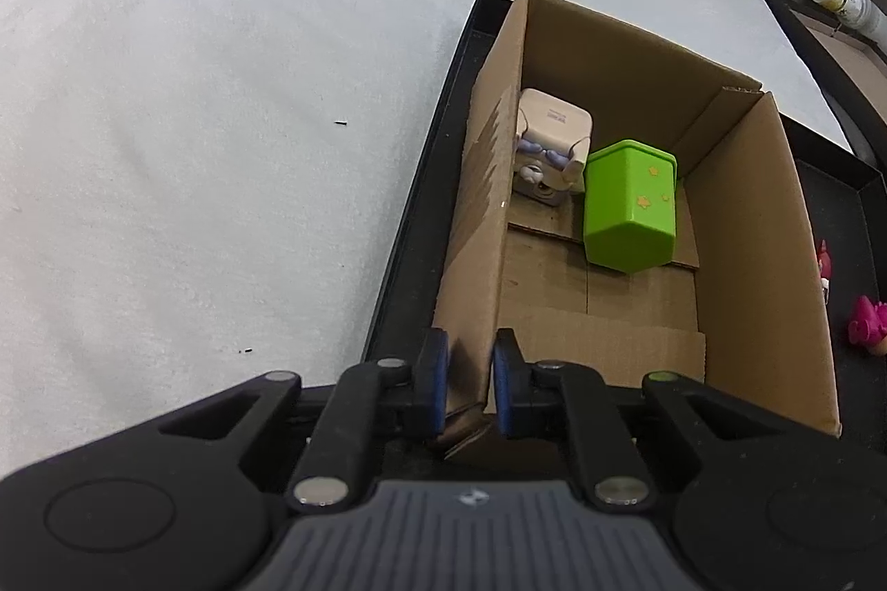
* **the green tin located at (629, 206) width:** 4.5 centimeters.
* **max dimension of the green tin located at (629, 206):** 6.8 centimeters.
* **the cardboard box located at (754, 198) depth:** 23.2 centimeters.
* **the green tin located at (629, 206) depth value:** 22.8 centimeters.
